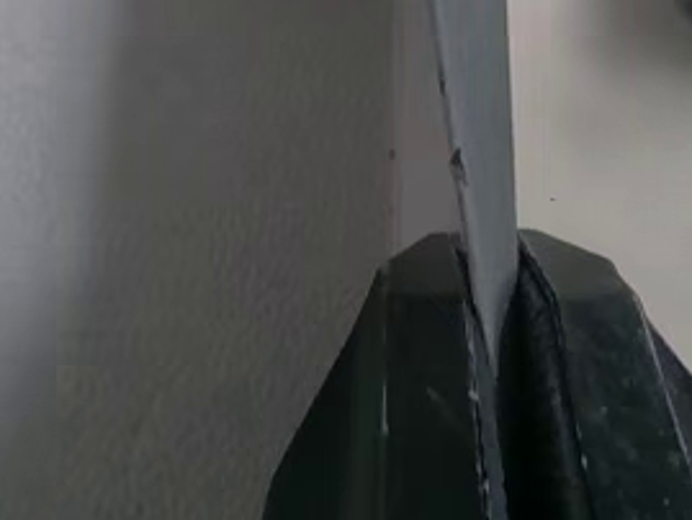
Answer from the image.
viewer distance to the spot at pixel (291, 482): 67 mm
additional distance the spot at pixel (631, 29) beyond the spot at pixel (528, 359): 113 mm
the spot at pixel (142, 178) observed depth: 114 mm
the spot at pixel (1, 19) / the spot at pixel (631, 29) distance: 118 mm
